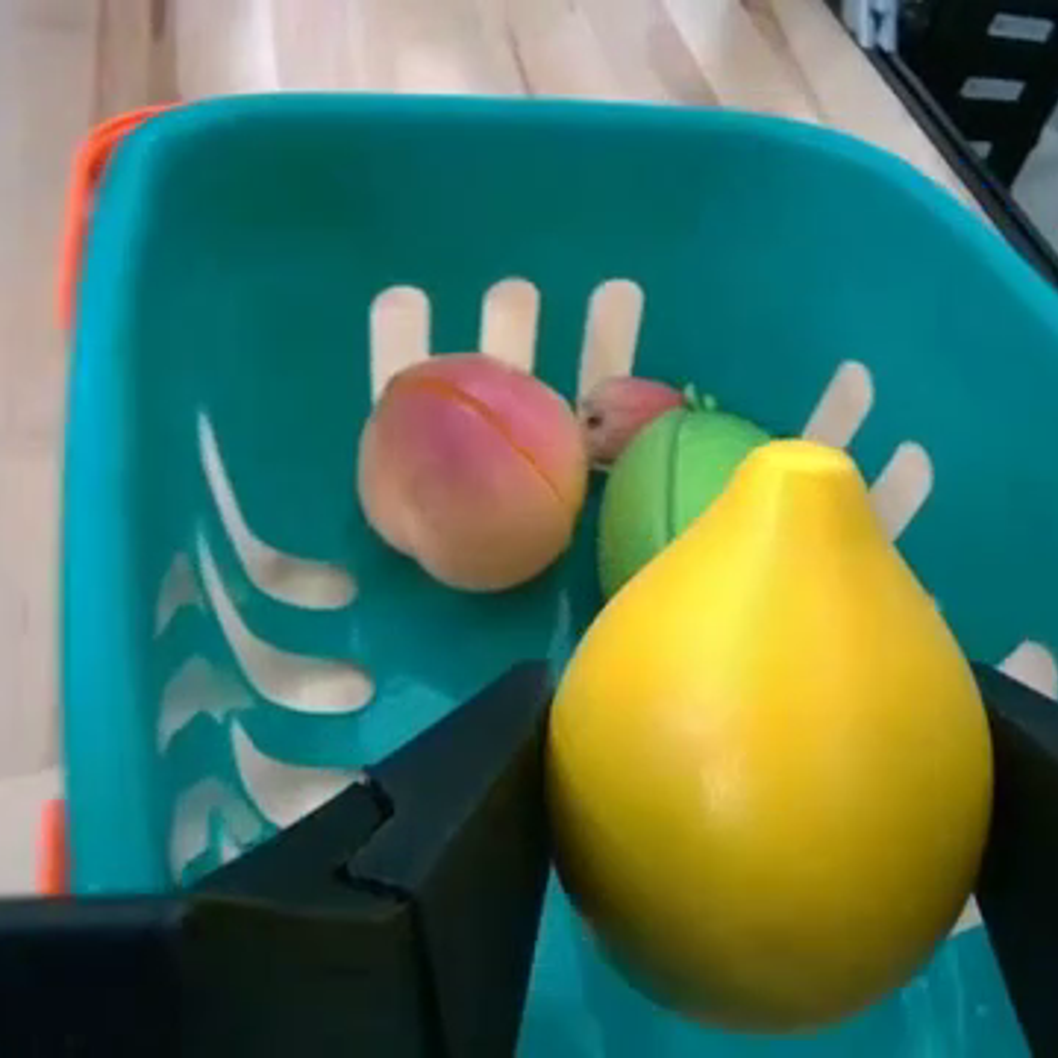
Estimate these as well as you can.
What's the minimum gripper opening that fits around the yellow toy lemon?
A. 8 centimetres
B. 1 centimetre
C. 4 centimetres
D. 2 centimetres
C
